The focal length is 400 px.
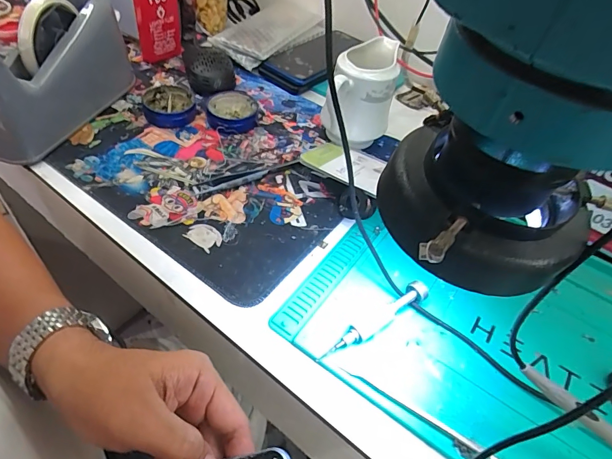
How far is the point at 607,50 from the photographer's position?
11.2 cm

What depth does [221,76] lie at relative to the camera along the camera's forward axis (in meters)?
0.510

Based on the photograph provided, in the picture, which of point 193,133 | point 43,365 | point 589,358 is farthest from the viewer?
point 193,133

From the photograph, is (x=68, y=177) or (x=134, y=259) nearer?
(x=134, y=259)

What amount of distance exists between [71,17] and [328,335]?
1.382 ft

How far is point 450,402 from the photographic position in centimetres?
29.6

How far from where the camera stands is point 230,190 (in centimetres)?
40.1

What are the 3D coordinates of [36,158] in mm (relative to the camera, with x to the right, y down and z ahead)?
(-281, -74, 391)

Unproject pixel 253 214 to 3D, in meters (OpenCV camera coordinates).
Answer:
(-0.053, -0.015, 0.388)

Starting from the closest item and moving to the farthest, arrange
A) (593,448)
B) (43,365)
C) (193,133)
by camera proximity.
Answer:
(43,365) → (593,448) → (193,133)

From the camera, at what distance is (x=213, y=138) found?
0.456m

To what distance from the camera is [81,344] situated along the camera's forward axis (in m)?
0.246

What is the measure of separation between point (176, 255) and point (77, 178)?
14.5cm

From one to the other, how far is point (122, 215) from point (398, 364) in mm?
276

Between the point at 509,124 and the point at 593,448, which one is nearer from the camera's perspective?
the point at 509,124

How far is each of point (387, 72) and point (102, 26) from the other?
13.50 inches

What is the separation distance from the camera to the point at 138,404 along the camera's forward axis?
0.665ft

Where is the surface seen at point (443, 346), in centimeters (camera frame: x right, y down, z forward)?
(10.9, 9.5, 32.7)

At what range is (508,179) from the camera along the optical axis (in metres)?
0.165

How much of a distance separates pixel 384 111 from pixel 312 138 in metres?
0.089

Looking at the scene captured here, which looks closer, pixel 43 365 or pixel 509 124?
pixel 509 124

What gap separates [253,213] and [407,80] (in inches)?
12.67

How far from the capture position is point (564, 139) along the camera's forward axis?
0.426 ft
